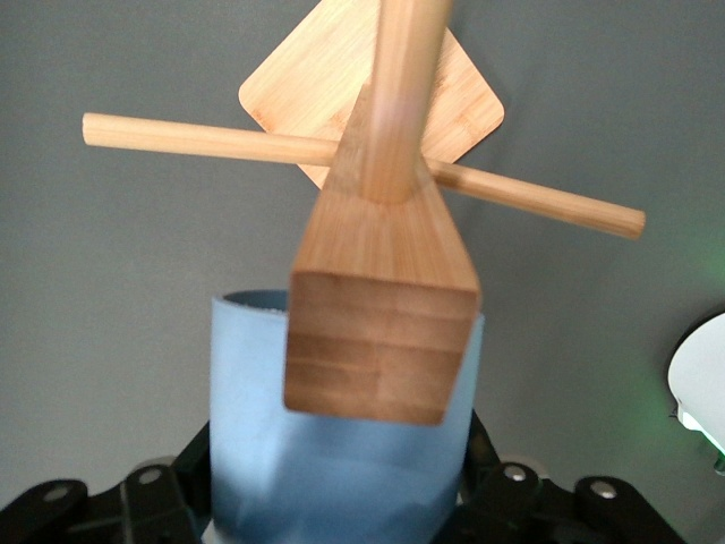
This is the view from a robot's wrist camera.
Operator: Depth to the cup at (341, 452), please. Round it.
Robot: I'd say 10 centimetres.
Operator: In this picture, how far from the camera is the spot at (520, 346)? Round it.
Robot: It's about 47 centimetres away.
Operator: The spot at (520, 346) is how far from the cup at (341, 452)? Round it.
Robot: It's about 41 centimetres.
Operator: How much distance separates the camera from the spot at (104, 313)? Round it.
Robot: About 46 centimetres from the camera.
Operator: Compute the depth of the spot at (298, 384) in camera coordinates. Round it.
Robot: Around 7 centimetres.
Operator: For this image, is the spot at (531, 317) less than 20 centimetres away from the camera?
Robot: No
